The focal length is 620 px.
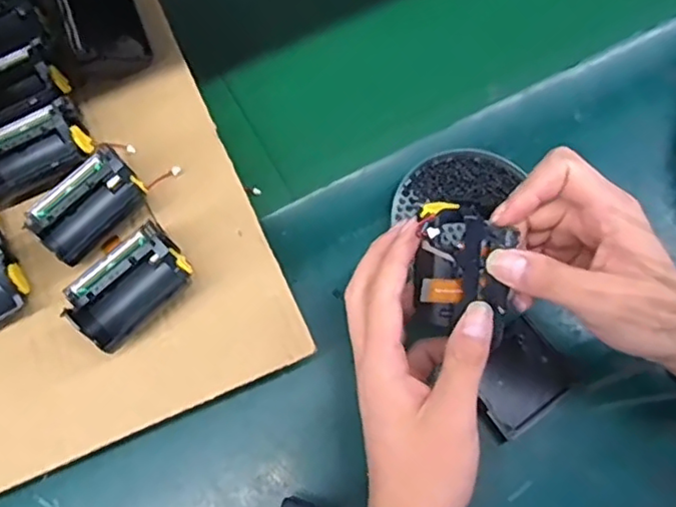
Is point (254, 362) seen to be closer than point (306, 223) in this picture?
Yes

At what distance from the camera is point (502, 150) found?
0.489 m

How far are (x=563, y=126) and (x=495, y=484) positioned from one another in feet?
0.921

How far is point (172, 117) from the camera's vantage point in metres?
0.444

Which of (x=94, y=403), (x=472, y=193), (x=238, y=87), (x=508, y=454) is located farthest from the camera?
(x=238, y=87)

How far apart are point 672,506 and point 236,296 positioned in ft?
1.031

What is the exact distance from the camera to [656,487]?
41.0 cm

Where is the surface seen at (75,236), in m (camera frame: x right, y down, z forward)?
(-0.170, -0.011, 0.403)

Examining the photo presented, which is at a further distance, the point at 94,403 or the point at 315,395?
the point at 315,395

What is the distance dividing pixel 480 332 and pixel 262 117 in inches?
11.08

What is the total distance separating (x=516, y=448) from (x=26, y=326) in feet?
1.064

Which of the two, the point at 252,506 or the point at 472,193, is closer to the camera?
the point at 252,506

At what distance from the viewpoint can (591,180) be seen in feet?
1.038

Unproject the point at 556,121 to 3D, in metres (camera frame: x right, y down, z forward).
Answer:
(0.175, -0.106, 0.500)

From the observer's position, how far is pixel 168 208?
416mm

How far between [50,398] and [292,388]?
0.151 metres

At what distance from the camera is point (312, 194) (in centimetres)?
47.1

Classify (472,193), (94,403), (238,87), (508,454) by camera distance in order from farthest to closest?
(238,87) > (472,193) > (508,454) > (94,403)

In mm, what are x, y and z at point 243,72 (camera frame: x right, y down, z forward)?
(-81, -155, 535)

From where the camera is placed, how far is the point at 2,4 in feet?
1.476

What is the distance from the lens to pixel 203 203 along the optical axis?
0.420 m

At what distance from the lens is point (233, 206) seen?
0.420m

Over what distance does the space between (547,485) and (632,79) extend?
0.340 m
